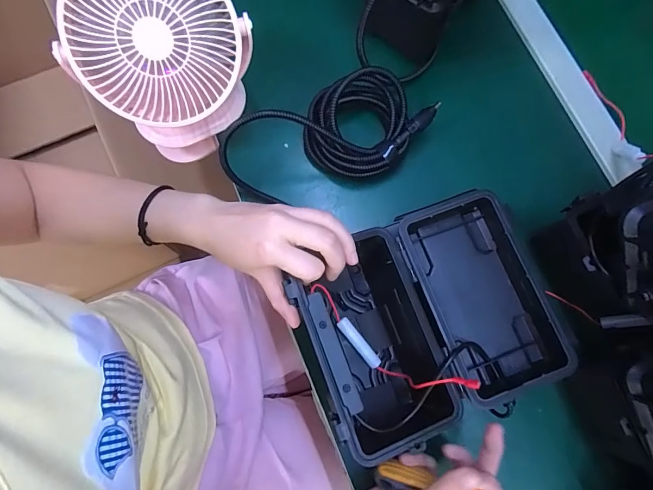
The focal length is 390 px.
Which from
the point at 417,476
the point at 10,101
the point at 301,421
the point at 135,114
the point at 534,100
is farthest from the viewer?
the point at 10,101

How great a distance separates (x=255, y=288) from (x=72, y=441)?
367 millimetres

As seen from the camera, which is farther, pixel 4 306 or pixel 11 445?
pixel 4 306

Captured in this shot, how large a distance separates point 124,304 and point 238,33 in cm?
33.8

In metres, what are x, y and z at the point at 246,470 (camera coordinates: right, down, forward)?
(-0.096, 0.273, 0.467)

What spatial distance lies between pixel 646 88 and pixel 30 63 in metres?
1.37

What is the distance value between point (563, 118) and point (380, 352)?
1.238 ft

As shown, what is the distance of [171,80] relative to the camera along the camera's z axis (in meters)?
0.36

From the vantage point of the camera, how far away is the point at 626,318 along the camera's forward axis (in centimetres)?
38.8

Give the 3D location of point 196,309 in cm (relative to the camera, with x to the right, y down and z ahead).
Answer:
(-17.6, 8.7, 52.0)

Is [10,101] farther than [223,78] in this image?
Yes

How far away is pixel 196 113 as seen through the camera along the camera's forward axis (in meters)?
0.38

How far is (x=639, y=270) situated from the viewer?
0.31 metres

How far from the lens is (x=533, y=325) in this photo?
0.36 m

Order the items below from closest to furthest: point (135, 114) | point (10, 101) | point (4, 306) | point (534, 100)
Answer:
point (4, 306)
point (135, 114)
point (534, 100)
point (10, 101)

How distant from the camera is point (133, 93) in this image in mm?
360

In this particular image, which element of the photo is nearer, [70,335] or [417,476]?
[70,335]

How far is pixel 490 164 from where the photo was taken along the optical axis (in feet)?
1.75

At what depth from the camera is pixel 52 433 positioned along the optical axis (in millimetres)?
207

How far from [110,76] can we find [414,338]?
0.37 meters

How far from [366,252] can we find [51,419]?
26.7cm

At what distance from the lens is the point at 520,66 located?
467 millimetres

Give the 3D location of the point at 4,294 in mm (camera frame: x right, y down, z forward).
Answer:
(-180, 27, 215)
